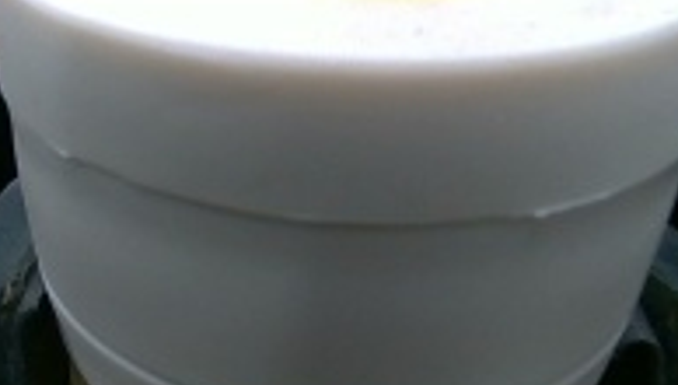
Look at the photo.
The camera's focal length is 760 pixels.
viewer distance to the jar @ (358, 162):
4.7 centimeters
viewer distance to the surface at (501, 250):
5.3 centimeters
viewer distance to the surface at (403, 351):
5.6 centimeters
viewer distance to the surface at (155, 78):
4.7 centimeters
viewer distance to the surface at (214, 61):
4.5 centimeters
